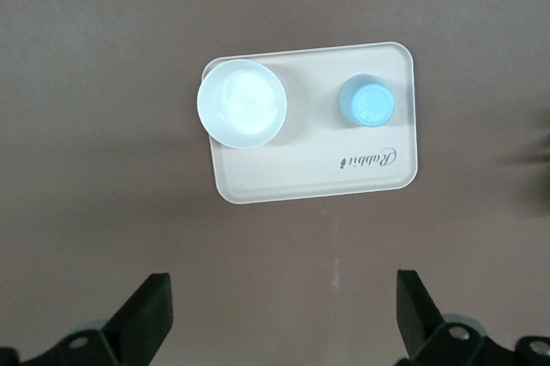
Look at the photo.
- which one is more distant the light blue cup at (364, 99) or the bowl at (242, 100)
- the bowl
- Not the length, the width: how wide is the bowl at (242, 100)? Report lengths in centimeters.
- about 11.8 cm
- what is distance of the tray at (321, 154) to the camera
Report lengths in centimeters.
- about 58.0 cm
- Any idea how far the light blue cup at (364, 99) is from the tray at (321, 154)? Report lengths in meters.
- about 0.143 m
